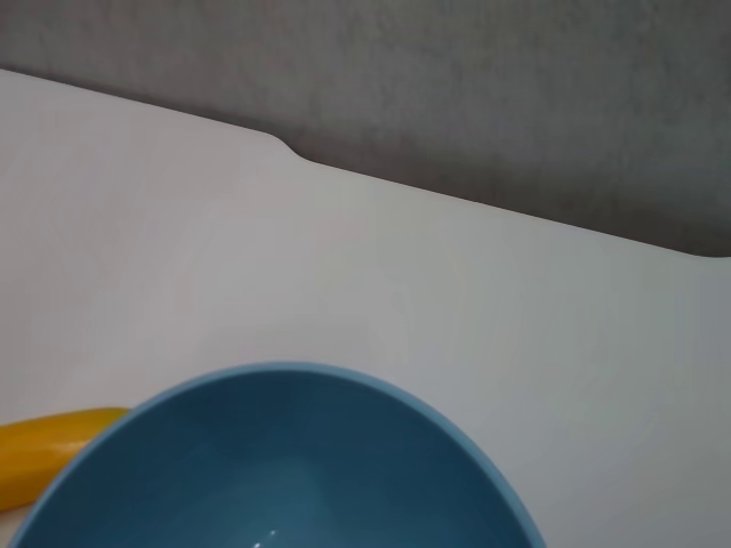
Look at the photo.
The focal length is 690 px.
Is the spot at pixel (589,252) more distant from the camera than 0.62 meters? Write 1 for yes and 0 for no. 0
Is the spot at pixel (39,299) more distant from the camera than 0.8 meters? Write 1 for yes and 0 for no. 0
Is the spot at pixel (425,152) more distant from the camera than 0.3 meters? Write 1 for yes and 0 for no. 1
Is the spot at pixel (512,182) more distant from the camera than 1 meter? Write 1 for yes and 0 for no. 0
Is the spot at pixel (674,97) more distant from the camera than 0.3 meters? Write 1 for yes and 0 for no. 1
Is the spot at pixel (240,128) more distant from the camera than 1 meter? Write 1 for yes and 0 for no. 0
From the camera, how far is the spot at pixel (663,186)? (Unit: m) About 0.505 meters
